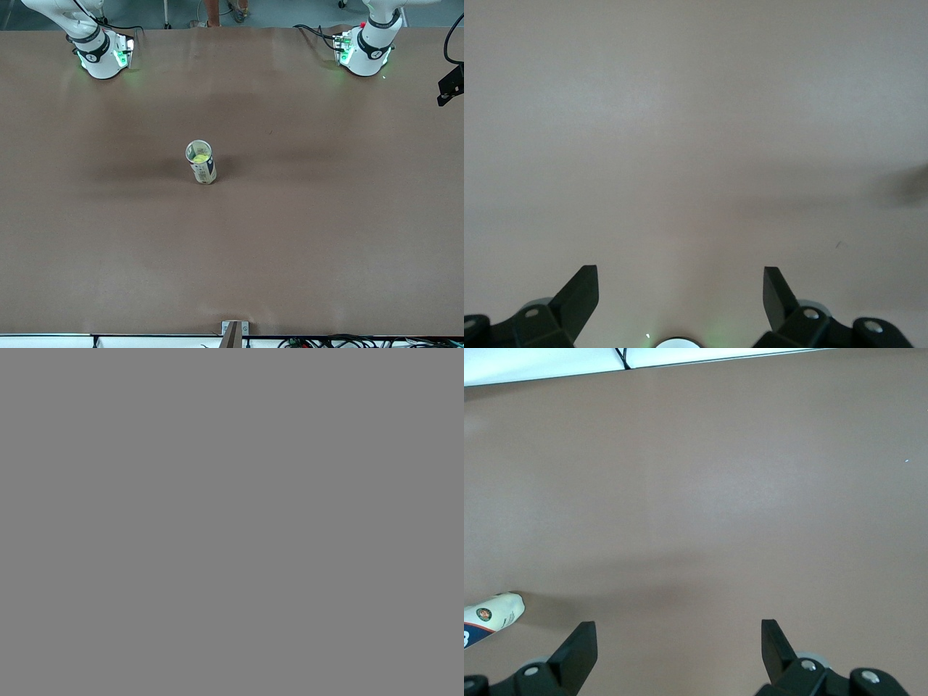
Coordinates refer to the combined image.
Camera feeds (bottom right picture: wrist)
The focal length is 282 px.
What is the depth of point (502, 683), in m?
0.106
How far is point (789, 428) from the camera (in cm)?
62.8
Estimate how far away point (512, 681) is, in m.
0.099
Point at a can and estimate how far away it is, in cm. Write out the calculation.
Pixel: (492, 616)
Edges: (482, 602), (497, 630)
Size in the image = sqrt((497 - 482)**2 + (630 - 602)**2) = 32 px
Real size ~ 6.3 cm
Distance from the camera = focal length * real size / size in the image = 282 * 6.3 / 32 = 55.5 cm
